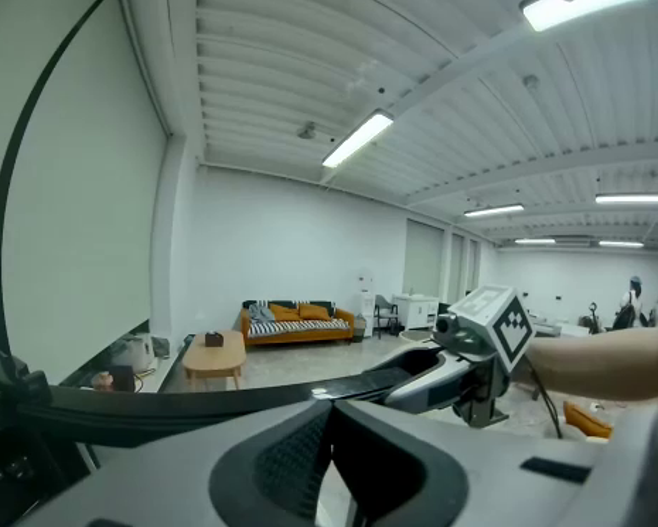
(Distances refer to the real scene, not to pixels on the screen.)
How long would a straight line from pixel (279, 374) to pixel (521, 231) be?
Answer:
7108 mm
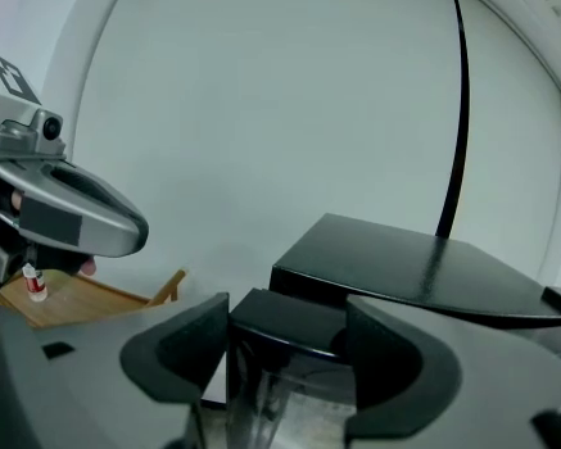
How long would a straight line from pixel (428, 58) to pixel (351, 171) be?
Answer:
687 mm
